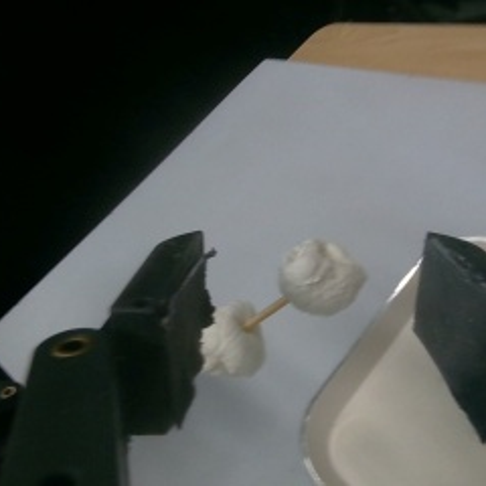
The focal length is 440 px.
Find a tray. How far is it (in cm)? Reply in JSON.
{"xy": [387, 428], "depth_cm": 21.4}
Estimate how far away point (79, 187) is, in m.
0.759
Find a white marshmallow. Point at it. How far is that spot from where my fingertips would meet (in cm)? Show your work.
Where the fingertips would meet: pixel (303, 268), depth: about 11.2 cm
White marshmallow: pixel (231, 347), depth: about 12.1 cm
Forward = object depth - fingertip depth = 12.1 - 11.2 = 0.9 cm
Right of the fingertips: about -1.9 cm
Down from the fingertips: about 2.2 cm
Distance = sqrt(forward^2 + right^2 + down^2) = sqrt(0.9^2 + (-1.9)^2 + 2.2^2) = 3.0 cm
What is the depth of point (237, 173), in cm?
40.0
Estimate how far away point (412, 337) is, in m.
0.236
